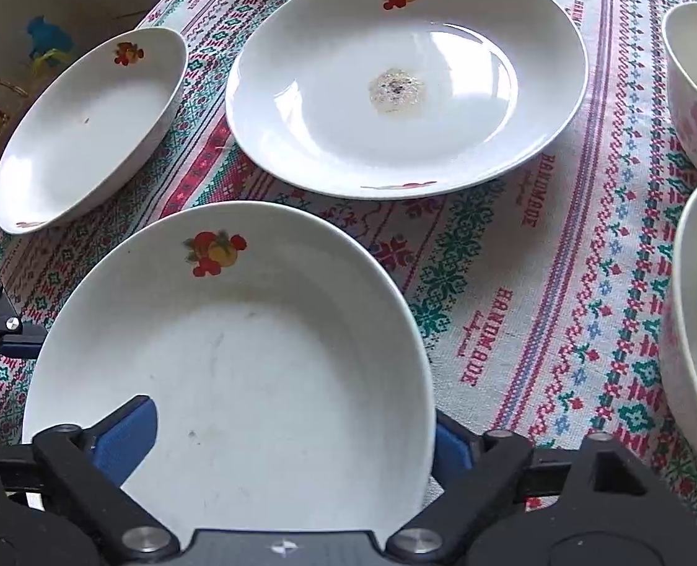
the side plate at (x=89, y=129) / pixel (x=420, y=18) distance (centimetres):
25.1
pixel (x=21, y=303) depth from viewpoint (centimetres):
25.1
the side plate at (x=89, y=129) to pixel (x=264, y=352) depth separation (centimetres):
12.7
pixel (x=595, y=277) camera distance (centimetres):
16.8
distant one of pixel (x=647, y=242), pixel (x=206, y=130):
pixel (x=206, y=130)
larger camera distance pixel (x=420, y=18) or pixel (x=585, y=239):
pixel (x=420, y=18)
